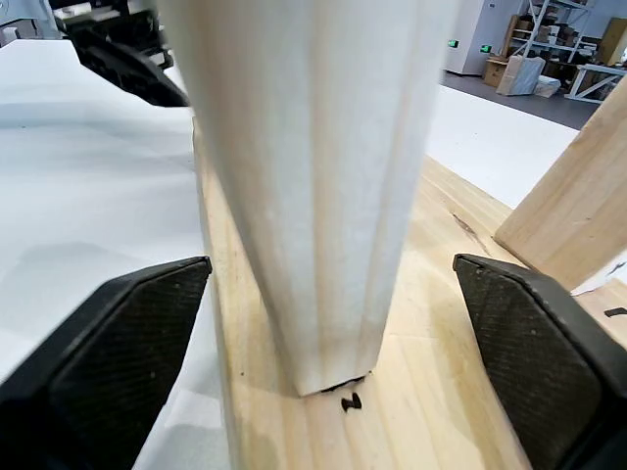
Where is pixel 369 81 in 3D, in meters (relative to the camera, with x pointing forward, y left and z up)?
(0.044, -0.006, 0.025)

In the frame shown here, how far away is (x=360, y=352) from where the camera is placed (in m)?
0.07

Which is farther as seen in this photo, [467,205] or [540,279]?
[467,205]

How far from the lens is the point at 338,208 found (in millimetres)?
50

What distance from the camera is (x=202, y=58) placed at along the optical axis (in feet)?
0.13

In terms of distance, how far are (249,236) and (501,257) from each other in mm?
119

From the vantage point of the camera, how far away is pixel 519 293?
6.8 cm

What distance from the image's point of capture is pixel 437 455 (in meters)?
0.08

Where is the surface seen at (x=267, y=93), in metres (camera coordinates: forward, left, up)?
(0.042, 0.008, 0.022)

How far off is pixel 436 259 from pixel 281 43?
4.02 inches

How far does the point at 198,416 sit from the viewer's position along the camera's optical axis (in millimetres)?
90

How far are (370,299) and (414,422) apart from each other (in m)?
0.04

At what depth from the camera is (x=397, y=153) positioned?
48mm

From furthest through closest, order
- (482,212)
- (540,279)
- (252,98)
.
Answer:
(482,212) → (540,279) → (252,98)

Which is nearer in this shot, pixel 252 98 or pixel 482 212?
pixel 252 98

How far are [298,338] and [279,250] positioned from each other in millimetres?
25

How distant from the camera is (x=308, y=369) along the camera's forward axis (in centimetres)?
7.3

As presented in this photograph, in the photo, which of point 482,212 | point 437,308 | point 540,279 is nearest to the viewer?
point 540,279

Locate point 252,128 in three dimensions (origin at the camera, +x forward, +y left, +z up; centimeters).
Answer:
(4.3, 1.1, 1.7)

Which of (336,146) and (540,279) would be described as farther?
(540,279)

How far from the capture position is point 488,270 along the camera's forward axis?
0.263ft

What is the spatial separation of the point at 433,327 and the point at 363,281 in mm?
49
